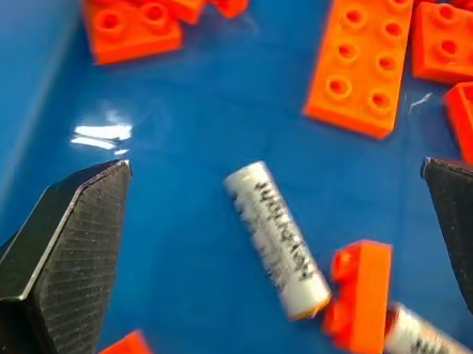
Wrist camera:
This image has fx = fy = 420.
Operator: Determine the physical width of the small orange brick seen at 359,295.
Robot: 1.4 centimetres
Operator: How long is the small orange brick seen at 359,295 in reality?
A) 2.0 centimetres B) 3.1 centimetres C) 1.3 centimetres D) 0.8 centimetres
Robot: B
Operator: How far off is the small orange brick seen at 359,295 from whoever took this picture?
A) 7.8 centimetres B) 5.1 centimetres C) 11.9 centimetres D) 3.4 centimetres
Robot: C
